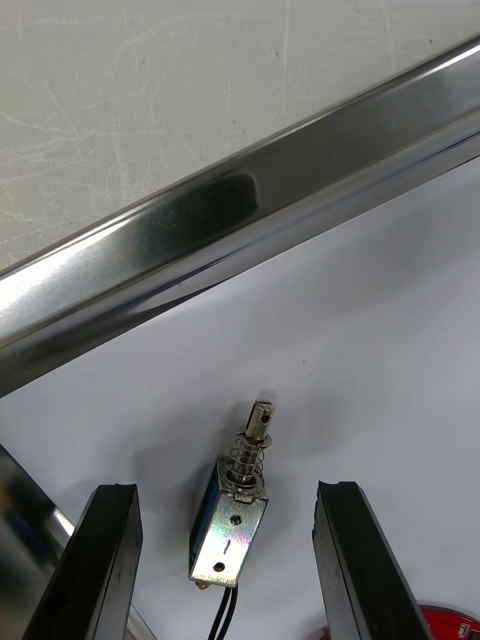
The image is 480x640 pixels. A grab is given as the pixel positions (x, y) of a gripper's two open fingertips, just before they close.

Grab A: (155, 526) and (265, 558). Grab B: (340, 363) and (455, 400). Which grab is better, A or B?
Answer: A

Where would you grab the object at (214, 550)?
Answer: [[171, 470], [294, 499]]

